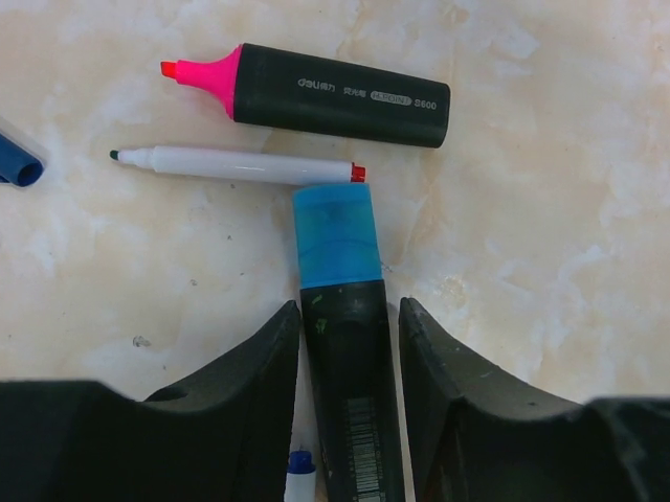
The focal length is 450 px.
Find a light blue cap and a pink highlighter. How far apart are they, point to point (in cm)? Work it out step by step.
Light blue cap: pixel (339, 260), depth ≈ 13.9 cm
Pink highlighter: pixel (284, 89), depth ≈ 15.0 cm
Offset in the image plane ≈ 6.0 cm
Depth offset = 15.0 − 13.9 = 1.1 cm
Distance = √(offset in the image plane² + depth offset²) = √(6.0² + 1.1²) = 6.1 cm
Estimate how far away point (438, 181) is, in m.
0.166
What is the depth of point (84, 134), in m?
0.157
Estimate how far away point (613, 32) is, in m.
0.182
